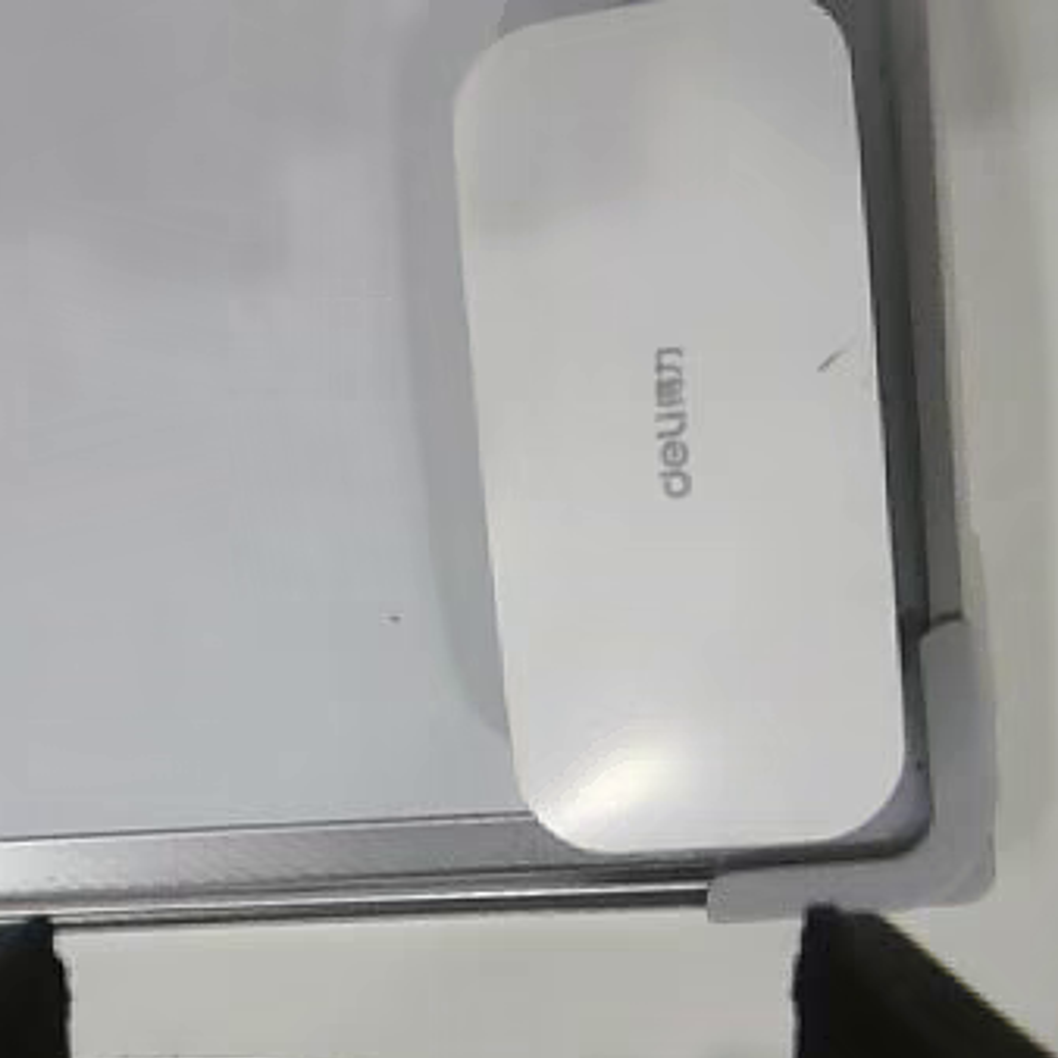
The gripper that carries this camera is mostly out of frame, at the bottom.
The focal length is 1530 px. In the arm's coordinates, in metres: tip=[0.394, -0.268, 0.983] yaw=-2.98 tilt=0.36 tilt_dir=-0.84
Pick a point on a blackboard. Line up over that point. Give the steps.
Blackboard: pixel (57, 887)
Going straight down, the gripper lands at: (569, 744)
Offset right in the picture ≈ -0.103 m
Offset up in the picture ≈ -0.036 m
Picture right, in the arm's axes = (cos(yaw), sin(yaw)) = (cos(-2.98), sin(-2.98)) = (-0.987, -0.161)
Picture up, in the arm's axes = (-sin(yaw), cos(yaw)) = (0.161, -0.987)
Move = offset right × picture right + offset up × picture up = -0.103 × (-0.987, -0.161) + (-0.036) × (0.161, -0.987) = (0.096, 0.052) m
Goal = tip + move = (0.394, -0.268) + (0.096, 0.052) = (0.490, -0.216) m
Distance to move = √(0.096² + 0.052²) = 0.109 m
Lined up already (within 0.02 m)? 0.109 ≥ 0.02, so no
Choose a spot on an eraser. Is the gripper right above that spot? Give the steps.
Eraser: pixel (687, 424)
Going straight down, the gripper lands at: (569, 744)
Offset right in the picture ≈ 0.019 m
Offset up in the picture ≈ 0.052 m
Picture right, in the arm's axes = (cos(yaw), sin(yaw)) = (cos(-2.98), sin(-2.98)) = (-0.987, -0.161)
Picture up, in the arm's axes = (-sin(yaw), cos(yaw)) = (0.161, -0.987)
Move = offset right × picture right + offset up × picture up = 0.019 × (-0.987, -0.161) + 0.052 × (0.161, -0.987) = (-0.010, -0.054) m
Goal = tip + move = (0.394, -0.268) + (-0.010, -0.054) = (0.384, -0.322) m
Distance to move = √((-0.010)² + (-0.054)²) = 0.055 m
Lined up (within 0.02 m)? 0.055 ≥ 0.02, so no
